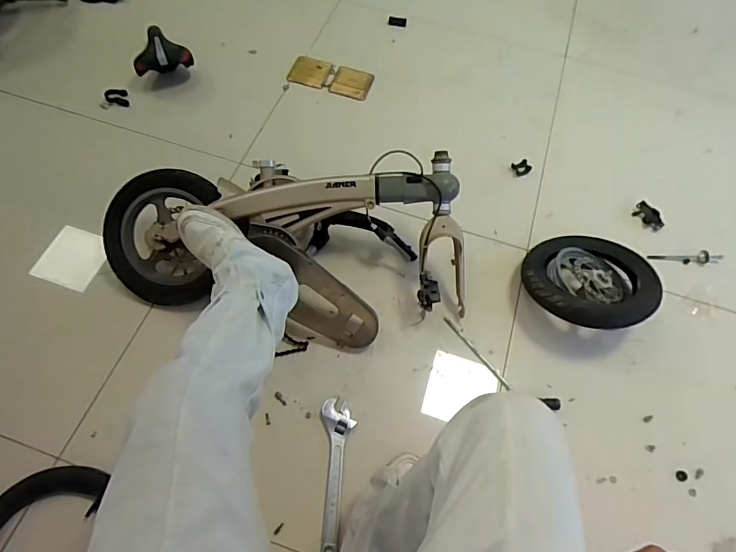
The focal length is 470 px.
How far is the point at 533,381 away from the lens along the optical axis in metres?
1.015

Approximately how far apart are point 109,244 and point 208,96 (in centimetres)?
61.9

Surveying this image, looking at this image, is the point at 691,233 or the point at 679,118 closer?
the point at 691,233

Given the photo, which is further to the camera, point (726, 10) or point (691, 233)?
point (726, 10)

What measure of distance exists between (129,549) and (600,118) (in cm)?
153.3

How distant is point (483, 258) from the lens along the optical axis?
45.15 inches

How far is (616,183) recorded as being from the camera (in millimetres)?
1284

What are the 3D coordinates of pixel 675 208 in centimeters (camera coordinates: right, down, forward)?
(81.3, -17.8, 123.1)

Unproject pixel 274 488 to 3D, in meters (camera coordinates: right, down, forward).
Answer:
(-0.178, 0.403, 0.883)

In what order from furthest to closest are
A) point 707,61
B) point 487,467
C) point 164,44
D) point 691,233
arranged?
point 707,61 → point 164,44 → point 691,233 → point 487,467

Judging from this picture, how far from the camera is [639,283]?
1.039 metres

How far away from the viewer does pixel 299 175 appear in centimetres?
117.5

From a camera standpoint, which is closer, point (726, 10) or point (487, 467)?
point (487, 467)

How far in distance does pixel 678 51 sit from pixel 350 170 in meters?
1.254

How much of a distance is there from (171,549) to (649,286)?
1.028 m

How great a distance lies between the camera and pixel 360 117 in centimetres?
133.9

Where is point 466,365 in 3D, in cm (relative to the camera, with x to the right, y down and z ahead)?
(21.7, 19.7, 102.1)

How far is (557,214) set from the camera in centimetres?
123.1

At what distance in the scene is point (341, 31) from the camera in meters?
1.573

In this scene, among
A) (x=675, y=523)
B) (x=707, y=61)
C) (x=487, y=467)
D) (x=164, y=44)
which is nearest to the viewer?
(x=487, y=467)

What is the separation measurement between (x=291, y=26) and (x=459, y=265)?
43.37 inches

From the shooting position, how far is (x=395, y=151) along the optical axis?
990 millimetres

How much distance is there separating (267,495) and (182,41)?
1419 mm
